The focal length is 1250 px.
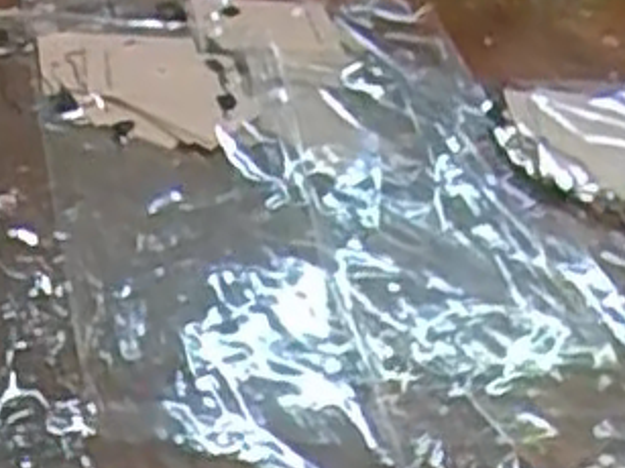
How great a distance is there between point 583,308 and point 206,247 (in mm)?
165

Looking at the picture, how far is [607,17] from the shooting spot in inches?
32.61

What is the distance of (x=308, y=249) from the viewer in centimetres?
54.1

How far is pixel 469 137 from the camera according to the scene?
25.32 inches

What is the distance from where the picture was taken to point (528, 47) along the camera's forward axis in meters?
0.787

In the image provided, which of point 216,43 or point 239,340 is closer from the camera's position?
point 239,340

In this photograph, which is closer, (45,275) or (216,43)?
(45,275)

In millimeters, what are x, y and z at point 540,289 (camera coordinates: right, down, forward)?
(98, 24, 566)

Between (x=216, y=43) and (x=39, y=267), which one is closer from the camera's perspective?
(x=39, y=267)

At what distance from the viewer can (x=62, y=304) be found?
0.467 metres

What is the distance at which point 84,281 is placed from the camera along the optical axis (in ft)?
1.597

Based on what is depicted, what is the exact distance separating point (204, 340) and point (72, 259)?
6.8cm

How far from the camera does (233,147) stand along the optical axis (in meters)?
0.592

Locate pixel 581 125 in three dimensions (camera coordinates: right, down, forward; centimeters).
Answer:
(13.5, -5.6, 66.0)

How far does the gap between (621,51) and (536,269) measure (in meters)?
0.274

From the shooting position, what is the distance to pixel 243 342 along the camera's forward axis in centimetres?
47.2

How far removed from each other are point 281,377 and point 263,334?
19 millimetres

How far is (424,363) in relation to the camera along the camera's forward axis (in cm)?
50.0

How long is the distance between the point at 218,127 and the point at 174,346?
0.537ft

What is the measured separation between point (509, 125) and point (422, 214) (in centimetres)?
9.5

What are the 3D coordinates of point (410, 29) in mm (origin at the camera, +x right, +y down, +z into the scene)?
(54, -116, 717)
